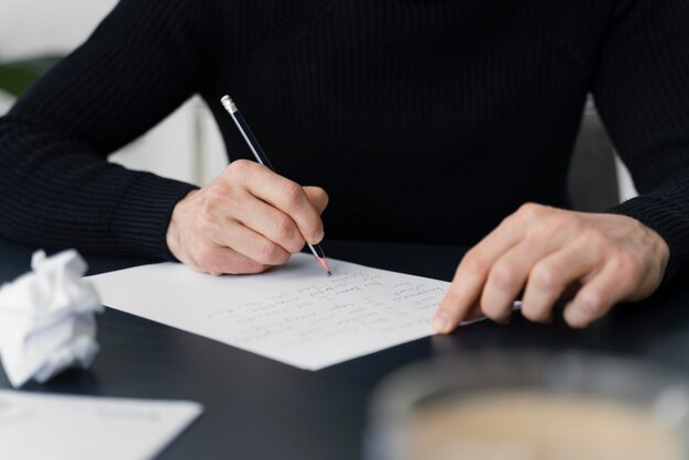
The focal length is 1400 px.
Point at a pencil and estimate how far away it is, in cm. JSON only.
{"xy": [266, 163], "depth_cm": 107.3}
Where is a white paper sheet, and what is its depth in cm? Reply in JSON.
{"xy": [284, 307], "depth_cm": 93.5}
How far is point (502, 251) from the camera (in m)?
0.891
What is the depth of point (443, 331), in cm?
88.4
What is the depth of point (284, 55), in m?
1.351
